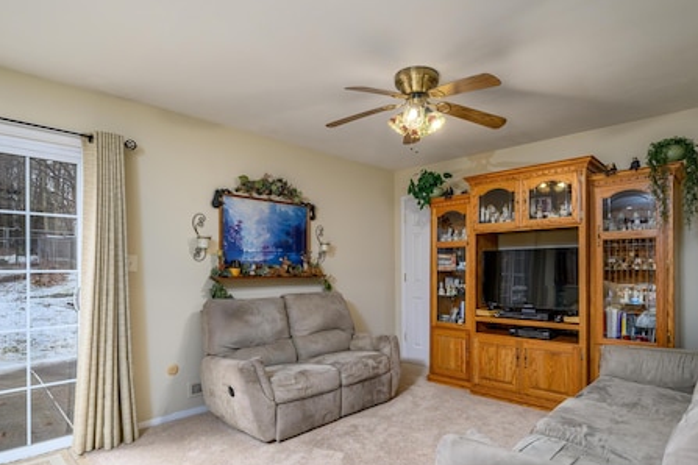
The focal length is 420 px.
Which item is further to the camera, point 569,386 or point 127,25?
point 569,386

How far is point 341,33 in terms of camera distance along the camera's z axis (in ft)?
8.02

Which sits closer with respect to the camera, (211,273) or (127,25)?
(127,25)

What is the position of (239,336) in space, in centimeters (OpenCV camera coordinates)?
(-92, 90, 361)

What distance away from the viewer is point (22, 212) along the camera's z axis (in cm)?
307

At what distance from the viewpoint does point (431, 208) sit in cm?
479

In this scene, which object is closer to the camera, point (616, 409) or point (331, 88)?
point (616, 409)

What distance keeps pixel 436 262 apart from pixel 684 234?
2.28m

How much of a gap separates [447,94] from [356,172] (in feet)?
8.95

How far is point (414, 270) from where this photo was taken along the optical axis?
5.29 metres

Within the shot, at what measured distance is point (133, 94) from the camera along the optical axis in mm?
3395

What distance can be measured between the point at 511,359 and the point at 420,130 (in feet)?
8.02

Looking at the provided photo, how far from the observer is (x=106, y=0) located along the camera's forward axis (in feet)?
7.39

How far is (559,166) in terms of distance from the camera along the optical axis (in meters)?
3.67

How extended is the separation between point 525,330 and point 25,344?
3.98 meters

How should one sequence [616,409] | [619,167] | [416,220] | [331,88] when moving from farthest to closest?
[416,220], [619,167], [331,88], [616,409]

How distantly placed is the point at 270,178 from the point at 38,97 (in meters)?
1.85

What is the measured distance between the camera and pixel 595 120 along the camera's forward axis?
370cm

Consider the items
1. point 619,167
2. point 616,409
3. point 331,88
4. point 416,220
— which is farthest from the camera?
point 416,220

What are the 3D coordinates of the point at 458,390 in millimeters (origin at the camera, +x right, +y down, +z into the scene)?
(1123, 1630, 4147)

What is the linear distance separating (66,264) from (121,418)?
119 cm

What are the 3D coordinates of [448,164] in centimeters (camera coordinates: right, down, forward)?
(121, -79, 511)

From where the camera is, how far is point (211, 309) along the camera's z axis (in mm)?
3606
